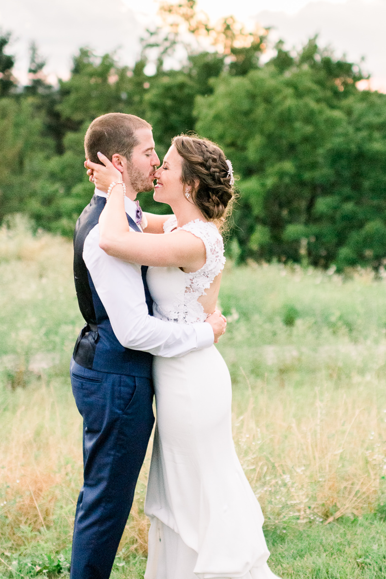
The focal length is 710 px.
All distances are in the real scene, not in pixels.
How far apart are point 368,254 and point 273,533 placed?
15.7 metres

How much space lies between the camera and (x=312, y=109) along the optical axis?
2007 centimetres

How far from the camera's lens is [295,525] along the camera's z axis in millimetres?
4665

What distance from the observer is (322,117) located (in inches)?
803

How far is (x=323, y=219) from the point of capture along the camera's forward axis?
20933 mm

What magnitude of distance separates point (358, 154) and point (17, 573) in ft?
57.9

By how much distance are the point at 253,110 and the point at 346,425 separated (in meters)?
16.2

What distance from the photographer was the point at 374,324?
10316 mm

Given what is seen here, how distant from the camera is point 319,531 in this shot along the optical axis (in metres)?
4.55

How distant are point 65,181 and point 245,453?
25222 mm

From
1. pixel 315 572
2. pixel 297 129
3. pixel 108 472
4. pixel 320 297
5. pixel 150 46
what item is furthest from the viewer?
pixel 150 46

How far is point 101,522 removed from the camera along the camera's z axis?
335 centimetres

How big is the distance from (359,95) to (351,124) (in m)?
3.18

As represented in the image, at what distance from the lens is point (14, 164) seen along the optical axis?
87.2 ft

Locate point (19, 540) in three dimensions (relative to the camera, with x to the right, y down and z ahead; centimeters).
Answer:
(-106, 153, 466)

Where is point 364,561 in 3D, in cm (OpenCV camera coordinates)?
(95, 150, 405)

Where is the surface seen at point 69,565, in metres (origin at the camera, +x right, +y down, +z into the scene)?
(-0.69, 1.54, 4.25)

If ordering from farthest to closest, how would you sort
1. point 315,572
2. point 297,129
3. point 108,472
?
1. point 297,129
2. point 315,572
3. point 108,472

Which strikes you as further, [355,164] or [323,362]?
[355,164]

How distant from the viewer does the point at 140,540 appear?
4.55m

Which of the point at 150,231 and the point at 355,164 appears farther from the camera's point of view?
the point at 355,164

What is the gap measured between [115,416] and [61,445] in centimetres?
259
